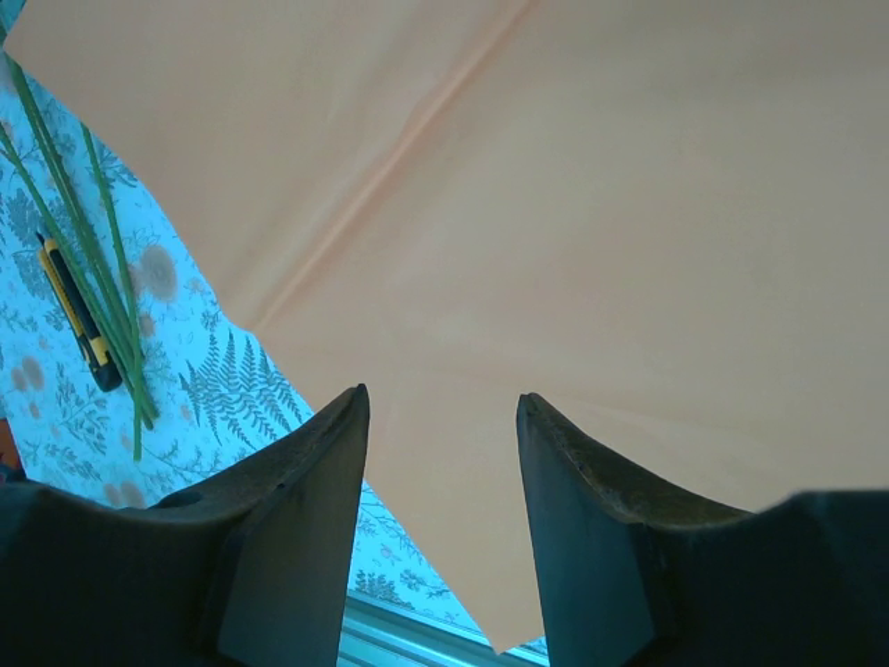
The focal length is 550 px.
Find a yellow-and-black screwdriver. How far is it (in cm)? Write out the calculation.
Pixel: (93, 346)
Edges: (42, 236), (112, 387)
Apparent span = √((112 - 42)² + (387 - 236)²) = 166 px
Physical span ≈ 15.1 cm
Depth = focal length · physical span / apparent span = 550 · 15.1 / 166 = 50.0 cm
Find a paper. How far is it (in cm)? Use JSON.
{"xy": [609, 207], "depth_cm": 25.7}
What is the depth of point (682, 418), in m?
0.268
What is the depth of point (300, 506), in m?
0.082
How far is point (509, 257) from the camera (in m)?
0.288
